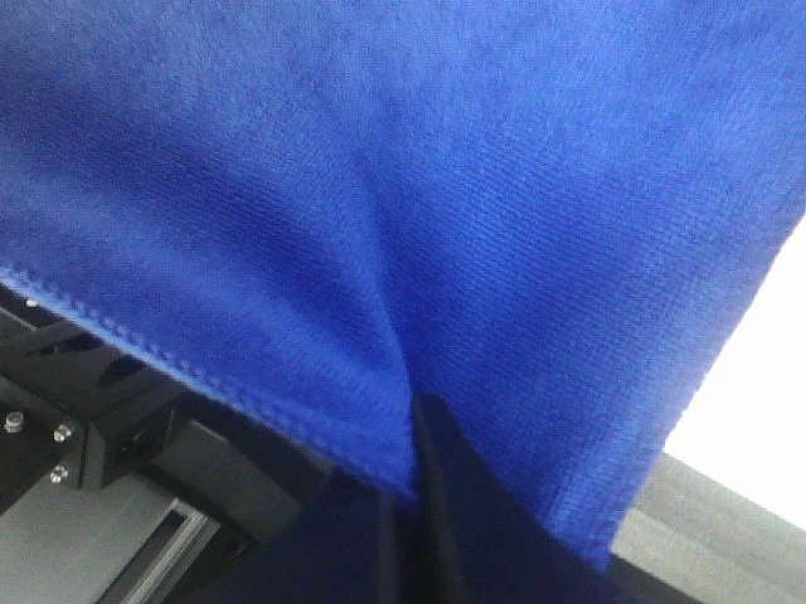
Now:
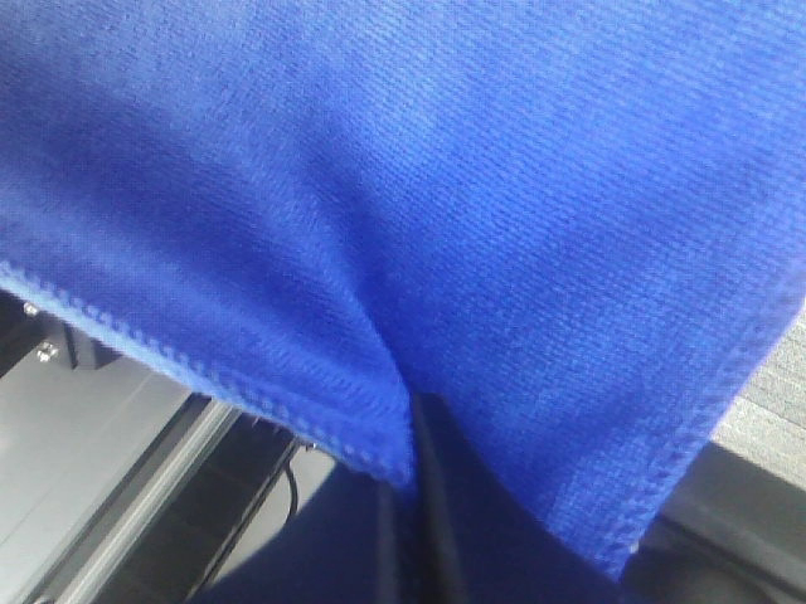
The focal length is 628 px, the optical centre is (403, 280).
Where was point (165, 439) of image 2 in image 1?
[141, 559]
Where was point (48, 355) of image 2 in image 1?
[60, 477]
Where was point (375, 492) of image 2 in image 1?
on the gripper
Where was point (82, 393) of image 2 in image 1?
[70, 514]
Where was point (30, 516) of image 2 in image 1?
out of view
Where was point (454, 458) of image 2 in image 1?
on the gripper
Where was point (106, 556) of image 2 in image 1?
out of view
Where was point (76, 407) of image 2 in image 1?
[63, 527]
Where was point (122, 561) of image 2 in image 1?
out of view
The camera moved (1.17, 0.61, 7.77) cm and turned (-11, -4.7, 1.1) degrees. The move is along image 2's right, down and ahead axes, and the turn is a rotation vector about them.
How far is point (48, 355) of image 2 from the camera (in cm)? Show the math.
In image 1: (60, 477)
Lens distortion: small
Corrected for the turn = (60, 477) rotated by (11, 4.7, -1.1) degrees = (139, 351)
Disparity in x = 139 − 48 = 91 px
Pixels from centre = 139 − 403 = -264 px
Depth = (focal length × move right − pixels from centre × move ahead) / disparity = (628 × 1.17 − (-264) × 7.77) / 91 = (734.76 − (-2051.28)) / 91 = 2786.04 / 91 = 30.6 cm
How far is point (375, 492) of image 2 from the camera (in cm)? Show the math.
In image 1: it moves with the camera, so can't triangulate
Depth by eye ≈ 8.3 cm
